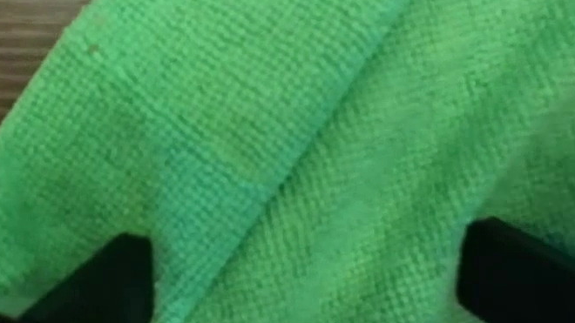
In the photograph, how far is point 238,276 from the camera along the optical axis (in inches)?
5.91

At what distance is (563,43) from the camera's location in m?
0.165

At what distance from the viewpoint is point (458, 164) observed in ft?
0.530

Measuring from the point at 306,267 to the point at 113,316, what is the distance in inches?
2.05

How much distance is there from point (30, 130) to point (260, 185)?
5.4cm

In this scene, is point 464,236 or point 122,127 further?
point 464,236

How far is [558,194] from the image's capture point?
6.59 inches

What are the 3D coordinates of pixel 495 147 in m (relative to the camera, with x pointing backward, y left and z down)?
(-0.163, -0.049, -0.003)

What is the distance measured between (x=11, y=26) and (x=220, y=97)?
0.053 m

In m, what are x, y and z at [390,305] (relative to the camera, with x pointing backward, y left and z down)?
(-0.157, -0.024, 0.034)

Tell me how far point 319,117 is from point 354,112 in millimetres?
10

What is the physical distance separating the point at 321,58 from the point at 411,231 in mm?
47

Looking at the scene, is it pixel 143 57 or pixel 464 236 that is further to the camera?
pixel 464 236

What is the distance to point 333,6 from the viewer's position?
150 mm

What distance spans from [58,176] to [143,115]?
24 millimetres

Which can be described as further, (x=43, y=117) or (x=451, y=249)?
(x=451, y=249)

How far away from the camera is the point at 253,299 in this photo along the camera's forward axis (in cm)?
15.0

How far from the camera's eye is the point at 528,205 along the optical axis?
168mm

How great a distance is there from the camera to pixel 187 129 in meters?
0.144

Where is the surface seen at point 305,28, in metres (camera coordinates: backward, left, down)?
(-0.150, -0.004, -0.031)

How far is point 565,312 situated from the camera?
10.8 cm
